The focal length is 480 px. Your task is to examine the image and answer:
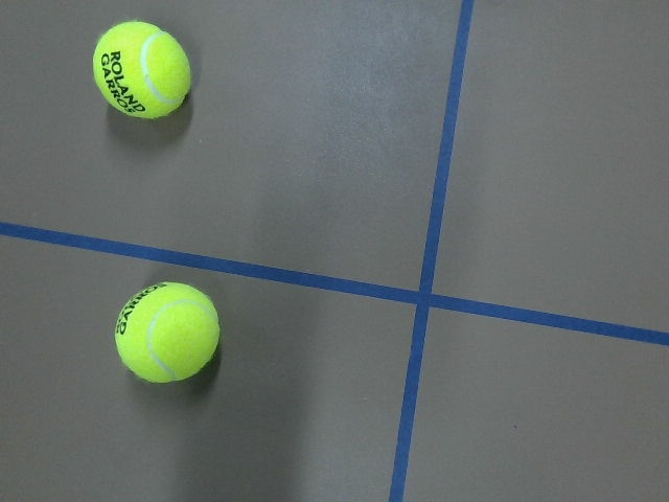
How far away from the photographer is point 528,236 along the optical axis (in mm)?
388

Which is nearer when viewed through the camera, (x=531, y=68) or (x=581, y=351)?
(x=581, y=351)

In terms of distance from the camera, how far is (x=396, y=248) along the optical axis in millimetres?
386

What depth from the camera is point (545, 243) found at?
1.271 ft

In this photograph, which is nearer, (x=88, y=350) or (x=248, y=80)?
(x=88, y=350)

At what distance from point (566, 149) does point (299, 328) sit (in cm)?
26.3

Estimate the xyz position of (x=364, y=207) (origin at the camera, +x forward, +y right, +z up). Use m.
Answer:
(0.391, 0.024, 0.034)

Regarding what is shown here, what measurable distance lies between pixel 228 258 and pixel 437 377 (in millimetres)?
188

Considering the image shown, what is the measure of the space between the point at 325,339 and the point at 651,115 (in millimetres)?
329

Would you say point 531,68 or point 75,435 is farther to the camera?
point 531,68

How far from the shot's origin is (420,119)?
15.80 inches

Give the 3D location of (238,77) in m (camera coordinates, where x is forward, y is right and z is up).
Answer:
(0.405, -0.080, 0.144)

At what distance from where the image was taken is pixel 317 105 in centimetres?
40.2

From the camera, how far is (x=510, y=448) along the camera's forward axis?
1.199 ft

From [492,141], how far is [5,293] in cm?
41.0

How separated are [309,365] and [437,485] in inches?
5.14

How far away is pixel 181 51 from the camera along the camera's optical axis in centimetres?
37.0

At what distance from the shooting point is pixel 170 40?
0.361m

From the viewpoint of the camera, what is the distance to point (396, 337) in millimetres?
376

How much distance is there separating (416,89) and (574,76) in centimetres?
13.5

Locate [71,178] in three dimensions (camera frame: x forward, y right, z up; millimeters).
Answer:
(393, -215, 58)
